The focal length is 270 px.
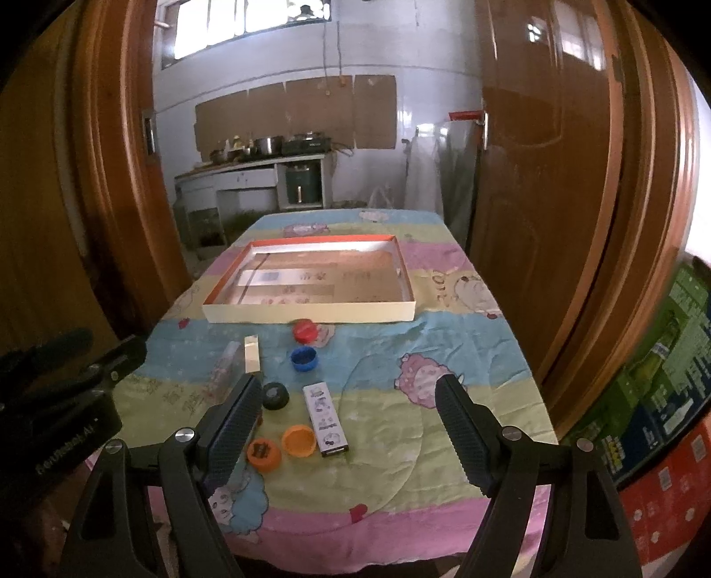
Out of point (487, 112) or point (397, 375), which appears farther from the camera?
point (487, 112)

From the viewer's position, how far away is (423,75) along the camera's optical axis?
158.6 centimetres

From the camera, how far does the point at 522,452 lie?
6.0 cm

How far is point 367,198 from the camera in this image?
2.198 meters

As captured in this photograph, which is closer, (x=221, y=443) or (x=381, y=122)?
(x=221, y=443)

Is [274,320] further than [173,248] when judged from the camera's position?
No

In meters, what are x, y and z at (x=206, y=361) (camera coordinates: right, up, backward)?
(-0.184, -0.073, -0.313)

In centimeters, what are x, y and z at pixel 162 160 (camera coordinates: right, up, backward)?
(-191.0, 146.7, -203.1)

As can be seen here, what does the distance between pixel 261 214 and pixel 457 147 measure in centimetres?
160.7

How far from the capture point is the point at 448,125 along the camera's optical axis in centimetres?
166.3

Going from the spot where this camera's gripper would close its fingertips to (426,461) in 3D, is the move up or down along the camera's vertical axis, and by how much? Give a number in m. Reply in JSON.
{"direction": "down", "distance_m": 0.102}

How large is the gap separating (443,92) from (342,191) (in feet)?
4.122

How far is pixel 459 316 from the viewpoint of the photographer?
368mm

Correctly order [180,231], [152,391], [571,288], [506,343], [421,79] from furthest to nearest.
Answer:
[180,231], [421,79], [571,288], [506,343], [152,391]

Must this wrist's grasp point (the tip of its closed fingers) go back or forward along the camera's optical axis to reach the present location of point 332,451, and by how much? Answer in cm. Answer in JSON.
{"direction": "forward", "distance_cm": 8.7}

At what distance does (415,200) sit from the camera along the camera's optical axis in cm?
155.7

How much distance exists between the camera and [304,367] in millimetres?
296

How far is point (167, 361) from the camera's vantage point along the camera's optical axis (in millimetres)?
309

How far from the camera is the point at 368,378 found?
290 millimetres

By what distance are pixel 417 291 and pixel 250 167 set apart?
1758mm

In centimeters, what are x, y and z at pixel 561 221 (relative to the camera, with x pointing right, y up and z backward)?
(51.0, 20.0, -49.5)

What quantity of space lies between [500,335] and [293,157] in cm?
172.1

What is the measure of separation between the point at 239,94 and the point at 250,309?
95.51 inches

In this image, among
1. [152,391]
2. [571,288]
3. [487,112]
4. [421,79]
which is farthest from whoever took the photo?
[421,79]

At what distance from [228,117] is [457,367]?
261.4 centimetres

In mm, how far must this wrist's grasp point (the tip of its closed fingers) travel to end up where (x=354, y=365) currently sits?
180

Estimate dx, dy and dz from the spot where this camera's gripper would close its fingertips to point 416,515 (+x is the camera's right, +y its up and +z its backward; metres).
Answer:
(0.052, -0.132, -0.038)
